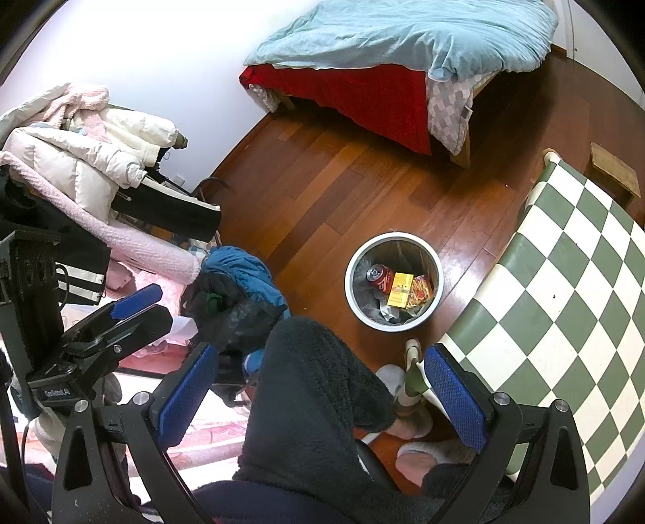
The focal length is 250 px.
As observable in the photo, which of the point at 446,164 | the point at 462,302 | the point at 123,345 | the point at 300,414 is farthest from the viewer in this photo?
the point at 446,164

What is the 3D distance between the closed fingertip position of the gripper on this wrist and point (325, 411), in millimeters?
327

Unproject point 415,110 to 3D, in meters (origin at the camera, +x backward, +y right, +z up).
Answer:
(-0.704, 0.336, 0.581)

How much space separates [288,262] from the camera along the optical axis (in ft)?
3.690

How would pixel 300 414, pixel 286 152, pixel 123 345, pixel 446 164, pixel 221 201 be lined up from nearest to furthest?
pixel 123 345, pixel 300 414, pixel 446 164, pixel 286 152, pixel 221 201

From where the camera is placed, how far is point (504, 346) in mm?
300

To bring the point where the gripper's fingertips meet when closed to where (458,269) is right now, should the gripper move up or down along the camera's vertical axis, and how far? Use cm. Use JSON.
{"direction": "up", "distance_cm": 4.9}

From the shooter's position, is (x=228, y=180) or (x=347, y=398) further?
(x=228, y=180)

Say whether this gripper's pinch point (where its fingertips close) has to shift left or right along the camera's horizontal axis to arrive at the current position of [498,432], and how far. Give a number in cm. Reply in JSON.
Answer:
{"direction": "right", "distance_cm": 5.3}

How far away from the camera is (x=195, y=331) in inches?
28.74

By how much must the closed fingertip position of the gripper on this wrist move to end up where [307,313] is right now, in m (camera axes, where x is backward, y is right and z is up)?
(-0.870, -0.057, -0.128)

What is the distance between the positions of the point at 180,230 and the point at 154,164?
0.388 m

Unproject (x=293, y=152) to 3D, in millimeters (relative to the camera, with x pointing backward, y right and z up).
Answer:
(-1387, -170, 731)

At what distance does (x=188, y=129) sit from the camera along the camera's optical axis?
135.5 cm

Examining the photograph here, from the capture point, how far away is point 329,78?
2.843 feet

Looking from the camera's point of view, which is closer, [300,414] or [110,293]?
[300,414]

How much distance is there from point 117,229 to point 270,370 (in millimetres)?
622

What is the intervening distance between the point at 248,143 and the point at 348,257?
136.0cm

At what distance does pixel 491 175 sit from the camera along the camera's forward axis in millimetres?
792

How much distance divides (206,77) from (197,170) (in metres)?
0.721

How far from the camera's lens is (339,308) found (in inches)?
37.07

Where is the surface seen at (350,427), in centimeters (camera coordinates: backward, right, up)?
(-39.0, 5.4, -28.1)

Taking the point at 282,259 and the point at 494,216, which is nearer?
the point at 494,216

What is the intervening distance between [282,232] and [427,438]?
107.5cm

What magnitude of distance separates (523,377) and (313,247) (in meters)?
0.934

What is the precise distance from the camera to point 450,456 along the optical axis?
493 millimetres

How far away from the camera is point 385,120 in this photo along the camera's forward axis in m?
0.887
